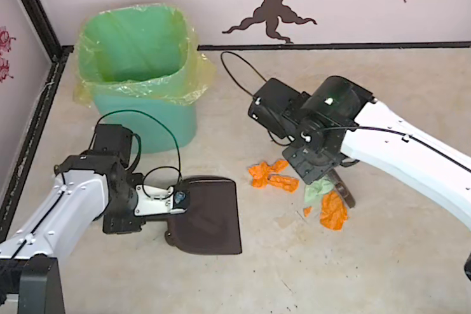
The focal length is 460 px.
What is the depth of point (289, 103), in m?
0.602
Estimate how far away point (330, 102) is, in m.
0.537
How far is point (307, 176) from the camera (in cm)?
69.4
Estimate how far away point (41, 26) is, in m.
1.164
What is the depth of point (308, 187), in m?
0.957
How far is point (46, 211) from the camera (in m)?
0.527
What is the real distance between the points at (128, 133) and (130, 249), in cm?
27.6
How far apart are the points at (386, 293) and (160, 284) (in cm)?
41.7
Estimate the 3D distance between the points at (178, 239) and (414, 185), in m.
0.506
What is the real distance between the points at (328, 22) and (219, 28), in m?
0.293
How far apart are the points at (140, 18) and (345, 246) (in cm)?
61.6
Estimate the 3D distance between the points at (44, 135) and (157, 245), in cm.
39.3
